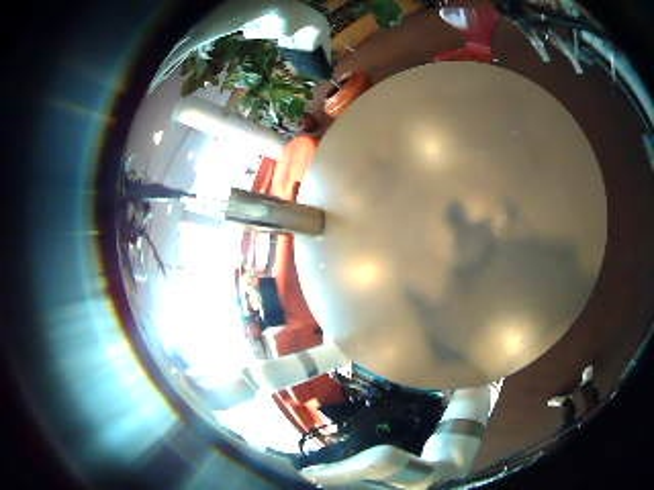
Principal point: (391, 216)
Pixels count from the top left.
Along the camera's viewing axis, the surface at (350, 103) is 53.4 inches out.
The estimated depth of the surface at (317, 117) from the camera is 99.8 inches.
From the camera, the surface at (297, 139) is more distant than the surface at (397, 107) by 59.2 inches.
The distance between the lens and the surface at (338, 225) is 16.1 inches.
